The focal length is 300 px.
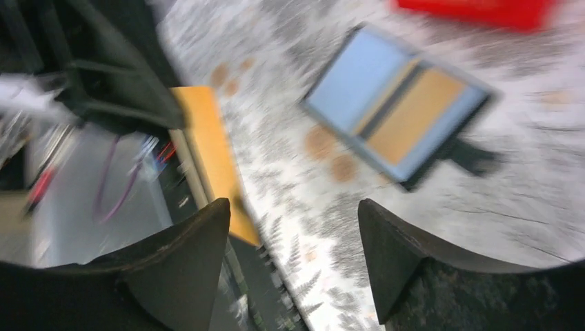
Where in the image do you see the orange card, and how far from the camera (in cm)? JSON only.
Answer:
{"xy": [207, 148], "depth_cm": 15.0}

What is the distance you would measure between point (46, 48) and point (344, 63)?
237 millimetres

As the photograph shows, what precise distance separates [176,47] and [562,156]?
0.552 meters

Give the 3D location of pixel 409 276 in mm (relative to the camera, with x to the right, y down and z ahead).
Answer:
(30, 29, 79)

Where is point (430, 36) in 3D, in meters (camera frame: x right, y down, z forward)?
(0.124, -0.121, 0.271)

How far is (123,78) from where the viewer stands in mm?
159

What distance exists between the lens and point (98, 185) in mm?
576

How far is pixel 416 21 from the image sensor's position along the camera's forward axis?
28.2 centimetres

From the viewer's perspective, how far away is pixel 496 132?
0.226 metres

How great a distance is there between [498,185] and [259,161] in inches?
9.34

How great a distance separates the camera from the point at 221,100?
422 millimetres

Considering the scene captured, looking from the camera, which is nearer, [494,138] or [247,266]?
[494,138]

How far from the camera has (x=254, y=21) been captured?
0.419 meters

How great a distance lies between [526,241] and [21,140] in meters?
1.385

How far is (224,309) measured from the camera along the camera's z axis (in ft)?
1.088

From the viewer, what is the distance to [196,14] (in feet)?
1.684

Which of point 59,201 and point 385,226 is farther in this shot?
point 59,201

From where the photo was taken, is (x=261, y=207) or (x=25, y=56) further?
(x=261, y=207)
